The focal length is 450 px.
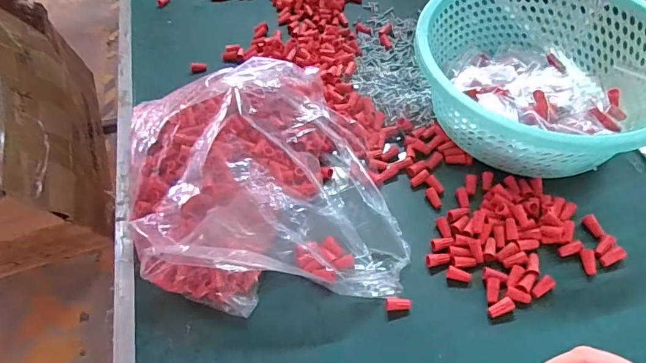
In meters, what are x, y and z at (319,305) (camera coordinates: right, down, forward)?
(-0.003, 0.119, 0.429)

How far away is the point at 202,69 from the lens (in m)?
0.665

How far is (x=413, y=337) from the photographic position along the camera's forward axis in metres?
0.405

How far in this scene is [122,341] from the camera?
425 mm

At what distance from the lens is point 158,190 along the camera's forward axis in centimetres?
48.6

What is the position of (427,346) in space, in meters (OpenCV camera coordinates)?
(0.093, 0.146, 0.398)

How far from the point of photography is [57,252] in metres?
1.342

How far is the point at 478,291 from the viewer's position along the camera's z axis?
42.5cm

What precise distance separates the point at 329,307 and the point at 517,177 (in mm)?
252

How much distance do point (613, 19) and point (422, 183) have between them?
0.972ft

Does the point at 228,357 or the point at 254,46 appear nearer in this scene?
the point at 228,357

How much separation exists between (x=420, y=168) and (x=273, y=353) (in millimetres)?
252

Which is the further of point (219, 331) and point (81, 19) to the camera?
point (81, 19)

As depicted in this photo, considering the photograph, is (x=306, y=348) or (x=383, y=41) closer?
(x=306, y=348)

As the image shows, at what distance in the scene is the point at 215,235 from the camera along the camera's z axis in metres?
0.439

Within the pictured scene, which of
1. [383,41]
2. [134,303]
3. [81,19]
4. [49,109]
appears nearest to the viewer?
[134,303]

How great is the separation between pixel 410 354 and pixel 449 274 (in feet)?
0.280

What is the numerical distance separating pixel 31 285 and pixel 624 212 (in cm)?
147.2

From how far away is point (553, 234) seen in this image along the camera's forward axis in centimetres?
43.7

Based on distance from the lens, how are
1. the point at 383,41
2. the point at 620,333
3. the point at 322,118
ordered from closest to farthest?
the point at 620,333 < the point at 322,118 < the point at 383,41

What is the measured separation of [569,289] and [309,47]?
440 mm

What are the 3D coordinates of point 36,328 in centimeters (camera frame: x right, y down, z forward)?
(-78.2, 40.2, 122.9)

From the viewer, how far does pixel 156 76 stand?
2.201 feet
